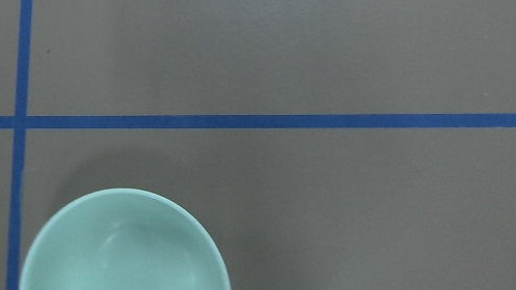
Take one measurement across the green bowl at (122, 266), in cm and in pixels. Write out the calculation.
Real span ≈ 12.9 cm
Edge pixels: (24, 265), (224, 265)
Span in pixels = 224 − 24 = 200 px
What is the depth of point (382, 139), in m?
0.35
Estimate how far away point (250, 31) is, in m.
0.37
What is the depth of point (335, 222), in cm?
34.7
